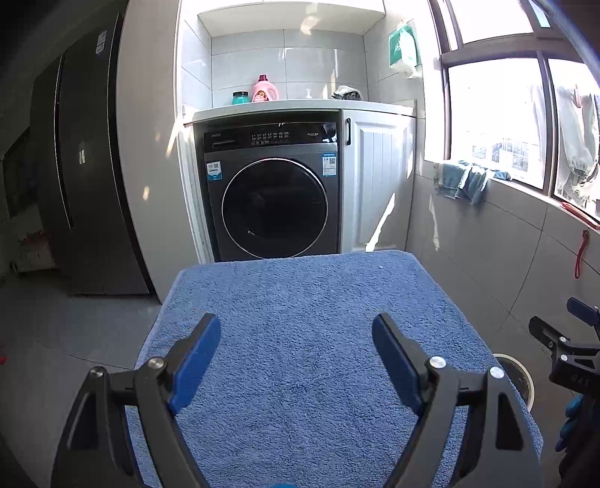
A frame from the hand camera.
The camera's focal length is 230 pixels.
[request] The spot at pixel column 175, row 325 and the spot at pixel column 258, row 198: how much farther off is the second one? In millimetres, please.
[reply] roughly 612 millimetres
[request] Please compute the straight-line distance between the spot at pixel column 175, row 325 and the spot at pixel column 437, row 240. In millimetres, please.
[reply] roughly 1068 millimetres
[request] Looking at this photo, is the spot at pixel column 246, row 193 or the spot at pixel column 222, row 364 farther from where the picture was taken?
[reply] the spot at pixel column 246, row 193
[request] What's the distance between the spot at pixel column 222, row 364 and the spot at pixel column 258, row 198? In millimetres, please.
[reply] roughly 792 millimetres
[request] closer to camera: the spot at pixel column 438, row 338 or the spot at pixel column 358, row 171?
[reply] the spot at pixel column 438, row 338
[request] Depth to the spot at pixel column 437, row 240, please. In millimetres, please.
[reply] roughly 933 millimetres
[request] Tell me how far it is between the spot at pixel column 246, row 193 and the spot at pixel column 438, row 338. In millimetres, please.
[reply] roughly 891 millimetres
